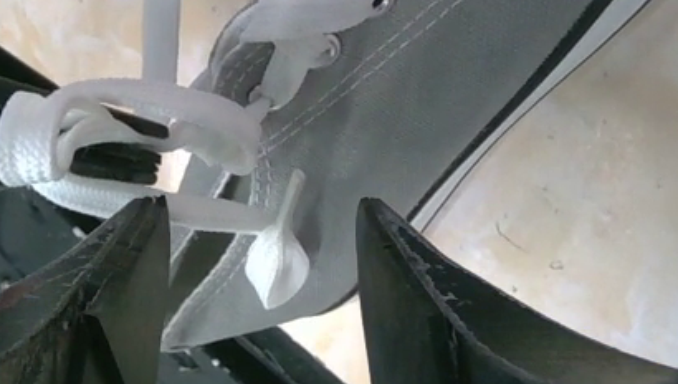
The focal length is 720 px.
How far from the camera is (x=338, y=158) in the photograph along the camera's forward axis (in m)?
0.18

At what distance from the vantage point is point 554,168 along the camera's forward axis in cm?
19.4

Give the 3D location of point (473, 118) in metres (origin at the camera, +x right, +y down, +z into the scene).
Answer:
(0.031, -0.017, 0.168)

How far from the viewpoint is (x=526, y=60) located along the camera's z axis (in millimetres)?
156

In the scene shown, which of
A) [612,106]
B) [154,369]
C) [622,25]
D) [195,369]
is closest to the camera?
[154,369]

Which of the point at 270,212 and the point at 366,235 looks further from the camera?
the point at 270,212

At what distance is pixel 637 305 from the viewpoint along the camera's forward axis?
7.66 inches

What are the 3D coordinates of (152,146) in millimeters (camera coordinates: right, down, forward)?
(-39, -10, 147)

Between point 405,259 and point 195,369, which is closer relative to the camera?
point 405,259

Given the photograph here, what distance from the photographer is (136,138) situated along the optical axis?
0.14 meters

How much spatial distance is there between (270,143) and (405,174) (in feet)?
0.11

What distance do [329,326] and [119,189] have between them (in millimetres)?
142

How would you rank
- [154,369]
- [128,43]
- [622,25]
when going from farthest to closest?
[128,43] > [622,25] > [154,369]

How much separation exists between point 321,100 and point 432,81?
0.03m

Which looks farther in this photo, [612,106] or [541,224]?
[541,224]

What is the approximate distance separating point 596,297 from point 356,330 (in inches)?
3.51

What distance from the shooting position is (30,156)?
0.413 feet

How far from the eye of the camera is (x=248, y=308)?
20.6 centimetres

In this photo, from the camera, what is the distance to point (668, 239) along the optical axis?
18.4cm

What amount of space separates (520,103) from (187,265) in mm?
101

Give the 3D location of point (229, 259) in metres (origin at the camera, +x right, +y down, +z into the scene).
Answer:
(-0.030, 0.018, 0.195)

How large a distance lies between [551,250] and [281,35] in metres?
0.10

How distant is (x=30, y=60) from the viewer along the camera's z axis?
1.106 feet
